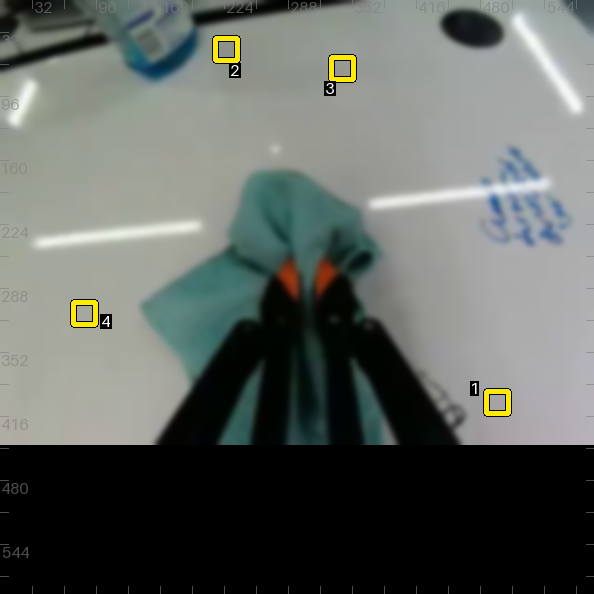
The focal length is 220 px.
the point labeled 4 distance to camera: 0.210 m
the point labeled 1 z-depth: 0.172 m
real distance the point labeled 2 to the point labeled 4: 0.382 m
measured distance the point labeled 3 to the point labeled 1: 0.393 m
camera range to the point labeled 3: 0.299 m
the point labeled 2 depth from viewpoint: 0.323 m
